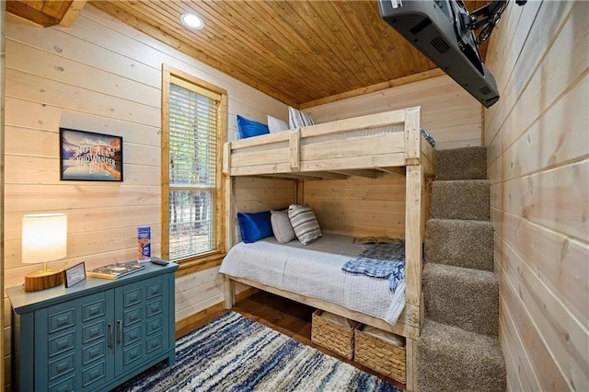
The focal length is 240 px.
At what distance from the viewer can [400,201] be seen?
2867 millimetres

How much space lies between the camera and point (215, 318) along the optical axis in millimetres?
2365

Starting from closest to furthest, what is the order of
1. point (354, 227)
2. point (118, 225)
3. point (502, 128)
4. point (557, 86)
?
point (557, 86) → point (502, 128) → point (118, 225) → point (354, 227)

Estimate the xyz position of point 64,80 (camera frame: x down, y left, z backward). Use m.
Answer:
(-0.74, 1.48, -1.56)

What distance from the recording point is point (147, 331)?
1.61 meters

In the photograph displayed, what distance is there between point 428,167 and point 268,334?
6.45ft

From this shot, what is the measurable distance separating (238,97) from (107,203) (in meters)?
1.72

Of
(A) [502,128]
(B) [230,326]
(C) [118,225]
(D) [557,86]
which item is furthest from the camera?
(B) [230,326]

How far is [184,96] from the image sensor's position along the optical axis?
7.57 feet

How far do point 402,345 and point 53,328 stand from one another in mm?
2039

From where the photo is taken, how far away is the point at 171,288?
1.74m

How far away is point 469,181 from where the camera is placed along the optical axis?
1.96m

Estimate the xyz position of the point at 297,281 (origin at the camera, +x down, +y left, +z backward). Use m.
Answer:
(0.71, -0.03, -2.02)

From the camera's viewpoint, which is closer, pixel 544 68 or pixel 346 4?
pixel 544 68

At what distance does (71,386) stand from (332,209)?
2.83 metres

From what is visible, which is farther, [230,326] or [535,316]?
[230,326]

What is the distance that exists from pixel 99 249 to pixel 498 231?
2679mm

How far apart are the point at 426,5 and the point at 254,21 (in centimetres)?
177

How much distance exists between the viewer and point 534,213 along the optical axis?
84cm

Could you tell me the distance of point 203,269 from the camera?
7.88ft

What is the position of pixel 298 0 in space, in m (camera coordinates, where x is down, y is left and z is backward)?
(-1.38, -0.03, -1.71)

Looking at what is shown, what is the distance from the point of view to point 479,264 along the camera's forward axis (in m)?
1.73

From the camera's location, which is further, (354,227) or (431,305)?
(354,227)
